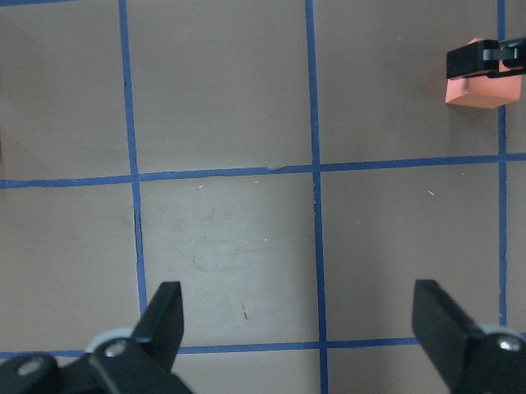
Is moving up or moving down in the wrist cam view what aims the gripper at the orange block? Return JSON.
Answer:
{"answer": "up"}
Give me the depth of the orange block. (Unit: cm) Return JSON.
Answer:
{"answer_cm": 42.8}
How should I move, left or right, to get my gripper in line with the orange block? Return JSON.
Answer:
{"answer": "right"}
